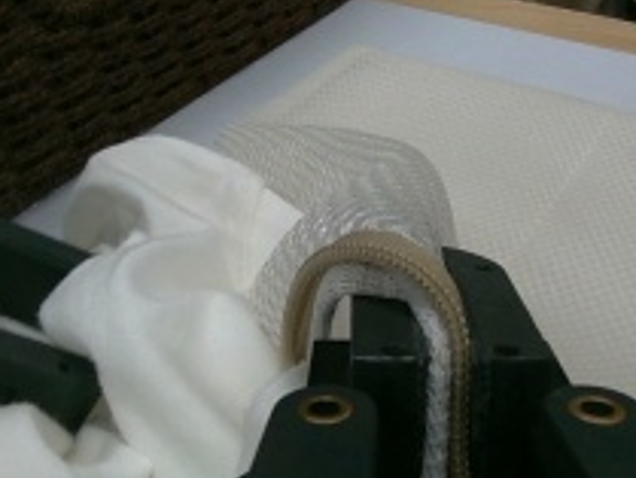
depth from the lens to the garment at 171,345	13.8 centimetres
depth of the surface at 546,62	35.3 centimetres
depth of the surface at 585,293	22.1 centimetres
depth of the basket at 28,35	27.3 centimetres
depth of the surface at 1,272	16.8 centimetres
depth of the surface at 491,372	7.7 centimetres
